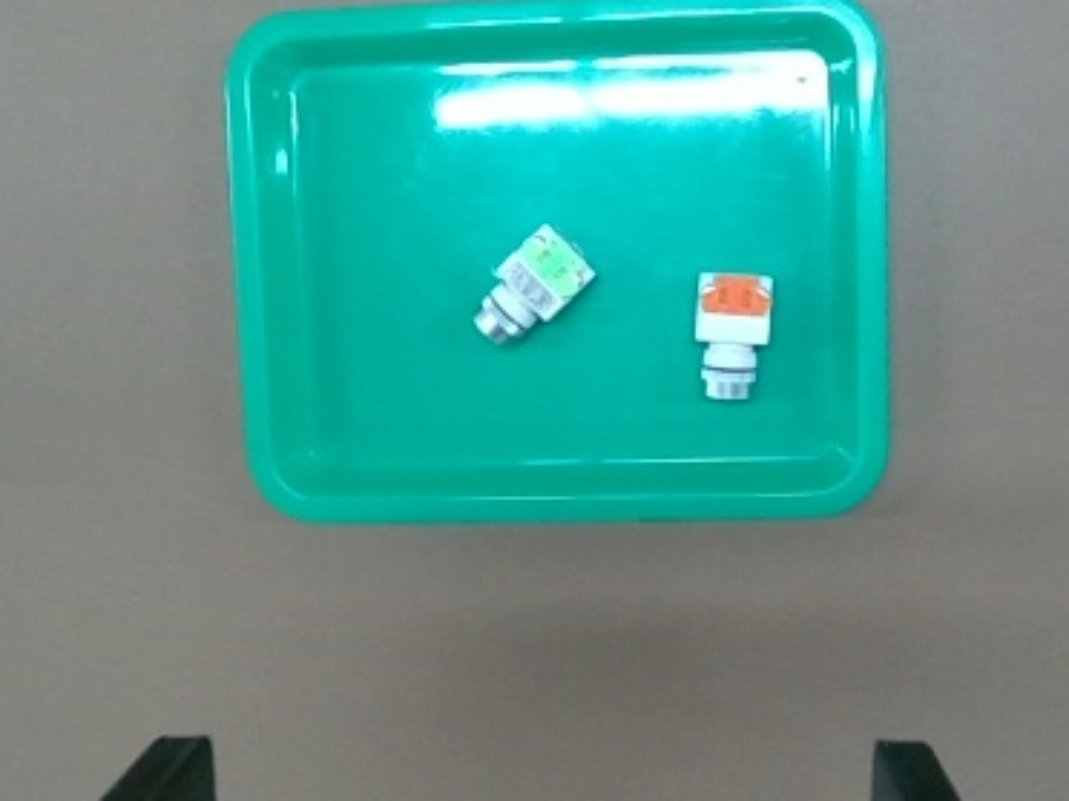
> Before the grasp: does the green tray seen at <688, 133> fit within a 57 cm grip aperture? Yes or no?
Yes
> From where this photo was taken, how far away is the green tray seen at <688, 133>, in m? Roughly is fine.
About 0.58 m
